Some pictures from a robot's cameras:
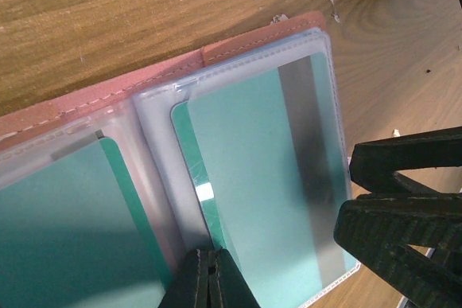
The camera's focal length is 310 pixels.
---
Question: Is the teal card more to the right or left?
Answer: left

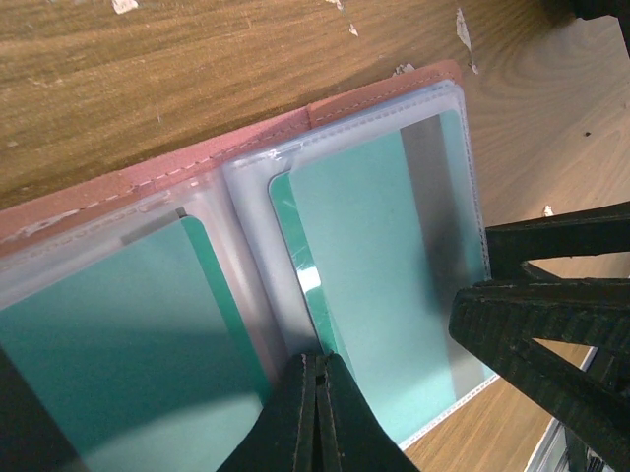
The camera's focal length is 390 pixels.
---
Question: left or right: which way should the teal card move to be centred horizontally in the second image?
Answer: right

